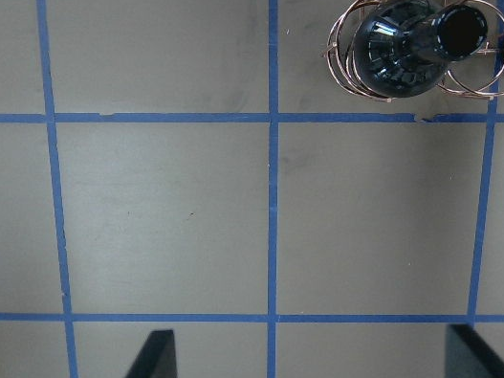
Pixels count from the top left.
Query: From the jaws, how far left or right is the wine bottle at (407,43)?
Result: Roughly 7.0 centimetres to the right.
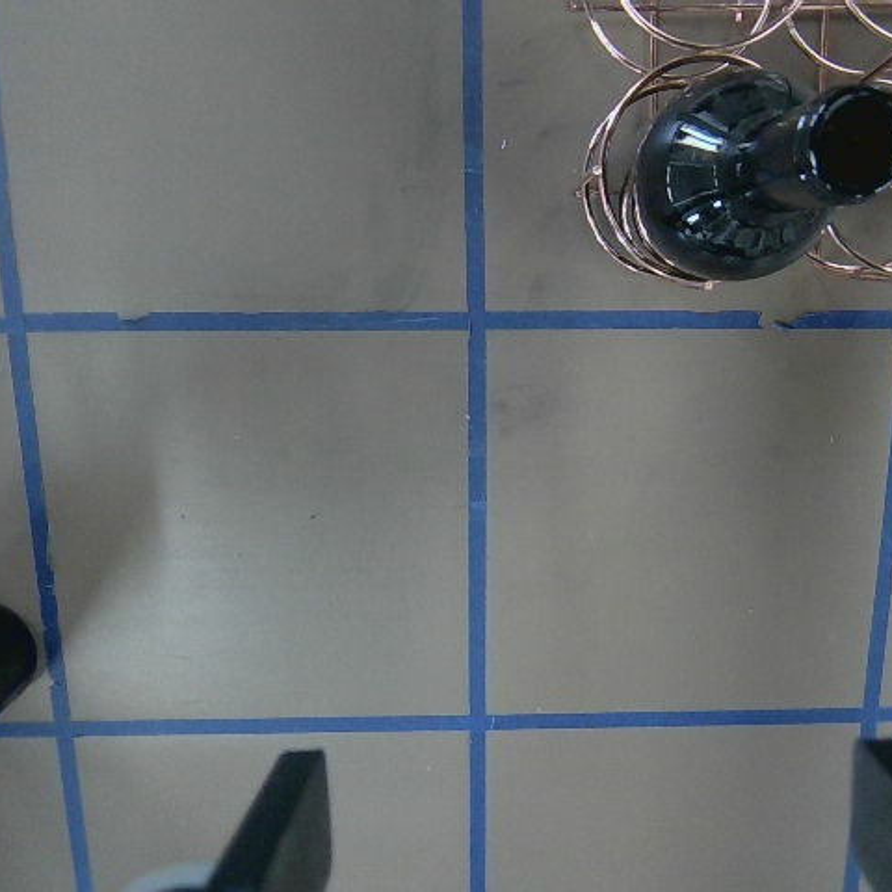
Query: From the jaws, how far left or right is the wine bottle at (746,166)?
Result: Roughly 5.5 centimetres to the right.
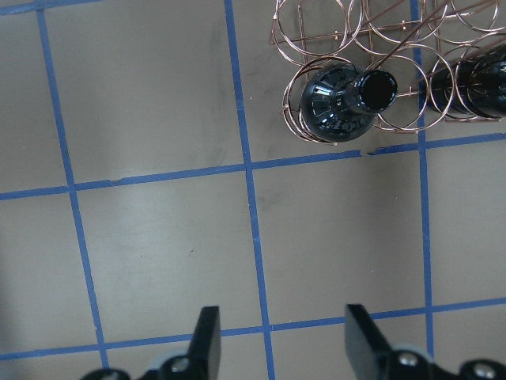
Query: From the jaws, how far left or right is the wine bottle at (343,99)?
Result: Roughly 5.7 centimetres to the right.
